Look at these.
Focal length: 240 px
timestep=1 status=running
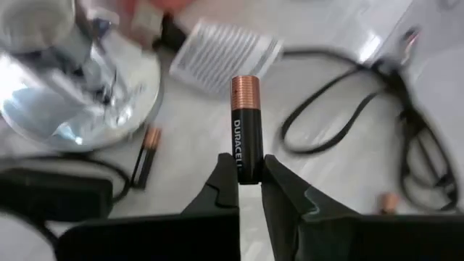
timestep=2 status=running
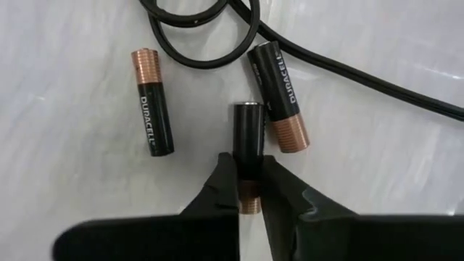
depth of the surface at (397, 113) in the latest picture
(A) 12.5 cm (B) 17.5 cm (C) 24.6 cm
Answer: A
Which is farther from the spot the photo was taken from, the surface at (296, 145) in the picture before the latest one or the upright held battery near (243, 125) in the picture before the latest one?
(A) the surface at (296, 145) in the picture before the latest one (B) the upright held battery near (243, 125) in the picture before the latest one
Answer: A
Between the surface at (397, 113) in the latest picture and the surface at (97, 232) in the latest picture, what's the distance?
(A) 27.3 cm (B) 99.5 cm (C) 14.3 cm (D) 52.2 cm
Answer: C
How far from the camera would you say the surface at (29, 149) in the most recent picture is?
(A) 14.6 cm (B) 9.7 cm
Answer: B
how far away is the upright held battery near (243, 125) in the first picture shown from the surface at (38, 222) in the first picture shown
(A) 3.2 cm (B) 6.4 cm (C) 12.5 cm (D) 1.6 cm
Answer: C
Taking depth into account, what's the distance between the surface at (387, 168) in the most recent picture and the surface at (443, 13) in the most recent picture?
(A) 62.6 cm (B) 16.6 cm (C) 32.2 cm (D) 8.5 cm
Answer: D
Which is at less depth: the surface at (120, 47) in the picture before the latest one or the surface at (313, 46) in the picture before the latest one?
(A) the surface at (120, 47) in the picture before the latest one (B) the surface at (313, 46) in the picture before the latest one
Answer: A
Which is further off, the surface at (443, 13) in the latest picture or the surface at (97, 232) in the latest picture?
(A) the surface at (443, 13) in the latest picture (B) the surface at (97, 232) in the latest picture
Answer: A
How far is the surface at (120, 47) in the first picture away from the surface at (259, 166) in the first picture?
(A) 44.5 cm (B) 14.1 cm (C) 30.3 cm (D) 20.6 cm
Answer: B
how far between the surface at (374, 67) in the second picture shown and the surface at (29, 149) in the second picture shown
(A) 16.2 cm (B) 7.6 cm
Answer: A
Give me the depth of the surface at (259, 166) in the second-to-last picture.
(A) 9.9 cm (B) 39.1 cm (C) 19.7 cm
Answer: A
